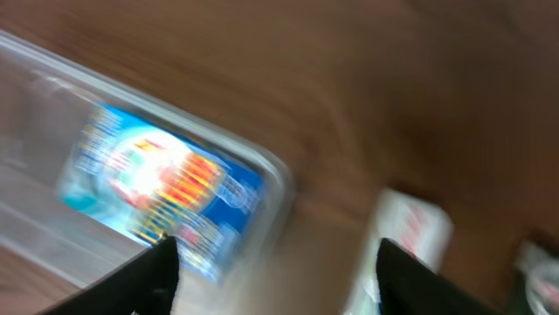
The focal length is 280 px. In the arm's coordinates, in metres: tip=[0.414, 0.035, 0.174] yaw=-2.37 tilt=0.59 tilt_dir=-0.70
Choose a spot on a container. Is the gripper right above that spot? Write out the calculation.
Container: pixel (53, 90)
Going straight down, the gripper lands at: (290, 222)
Gap right in the picture: about -0.261 m
Gap up in the picture: about 0.139 m
Picture right, in the arm's axes = (cos(yaw), sin(yaw)) = (cos(-2.37), sin(-2.37)) = (-0.717, -0.697)
Picture up, in the arm's axes = (-sin(yaw), cos(yaw)) = (0.697, -0.717)
Move = gap right * picture right + gap up * picture up = -0.261 * (-0.717, -0.697) + 0.139 * (0.697, -0.717) = (0.284, 0.082) m
New position = tip + move = (0.414, 0.035) + (0.284, 0.082) = (0.698, 0.117) m
Distance to move = sqrt(0.284^2 + 0.082^2) = 0.296 m
Lined up (within 0.02 m)? 0.296 >= 0.02, so no
